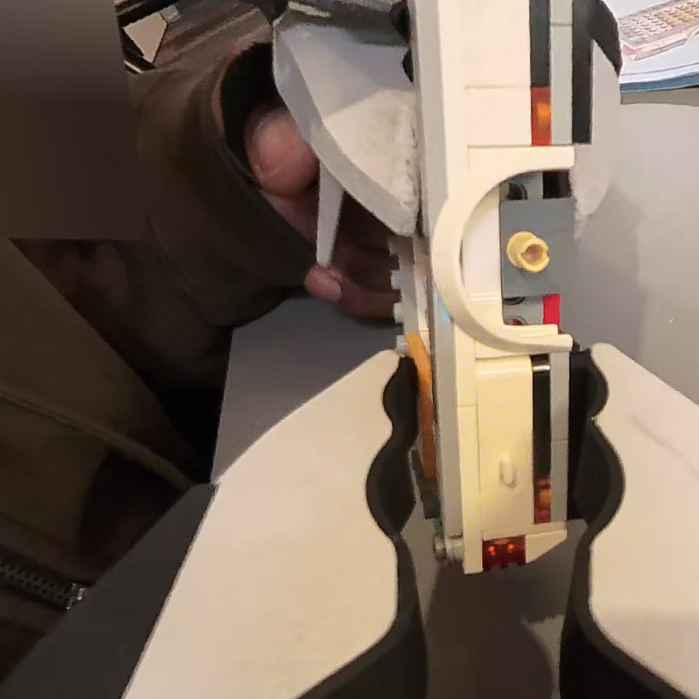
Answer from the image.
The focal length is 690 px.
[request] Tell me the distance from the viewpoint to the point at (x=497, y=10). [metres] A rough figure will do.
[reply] It's roughly 0.10 metres from the lens.
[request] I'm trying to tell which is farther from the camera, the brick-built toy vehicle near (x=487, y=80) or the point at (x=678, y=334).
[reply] I'd go with the point at (x=678, y=334).
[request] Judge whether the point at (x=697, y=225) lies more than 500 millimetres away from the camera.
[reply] No
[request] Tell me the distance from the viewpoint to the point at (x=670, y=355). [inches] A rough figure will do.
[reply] That's 8 inches.
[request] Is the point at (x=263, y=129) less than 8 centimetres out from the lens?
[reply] No
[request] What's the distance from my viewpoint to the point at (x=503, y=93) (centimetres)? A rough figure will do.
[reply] Around 10 centimetres.
